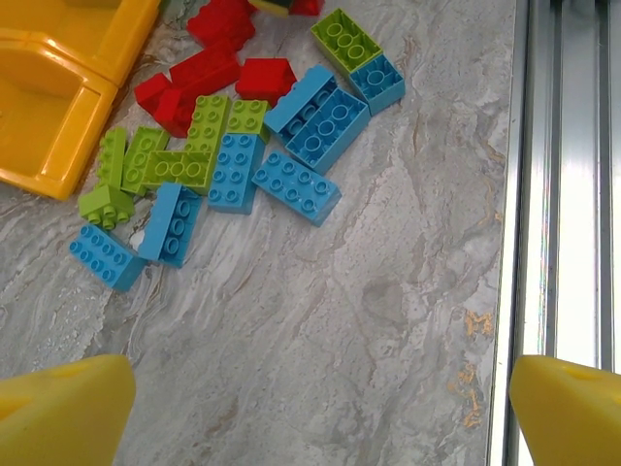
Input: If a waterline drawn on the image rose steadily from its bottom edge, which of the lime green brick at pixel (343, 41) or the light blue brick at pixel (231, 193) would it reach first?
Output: The light blue brick.
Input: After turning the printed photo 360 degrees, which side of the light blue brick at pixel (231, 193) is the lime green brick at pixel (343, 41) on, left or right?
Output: Right.
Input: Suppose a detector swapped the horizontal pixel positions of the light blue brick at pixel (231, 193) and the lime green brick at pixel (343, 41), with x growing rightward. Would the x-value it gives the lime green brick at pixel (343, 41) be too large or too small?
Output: Too small.
